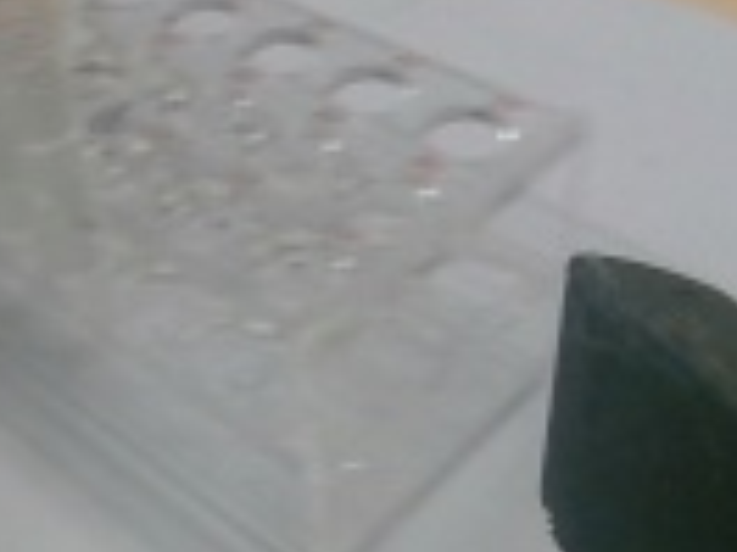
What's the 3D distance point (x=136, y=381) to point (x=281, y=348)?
0.089 m
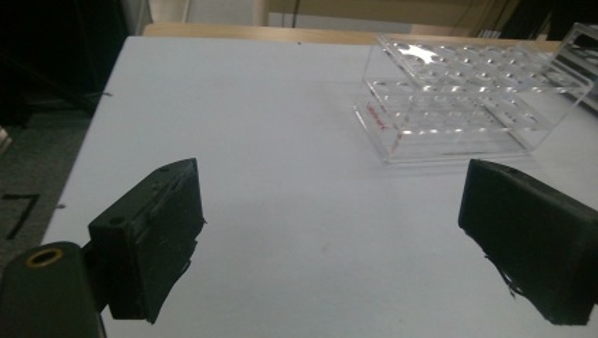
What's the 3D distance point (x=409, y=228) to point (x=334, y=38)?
0.365 m
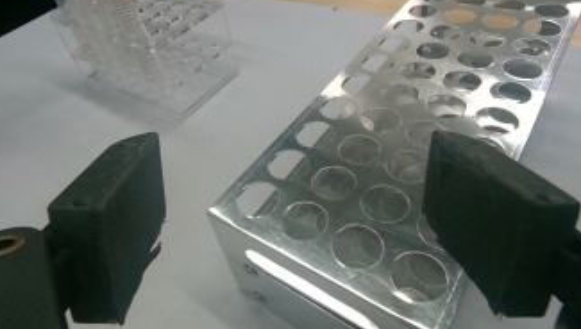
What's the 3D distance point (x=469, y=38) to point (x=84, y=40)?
0.322 m
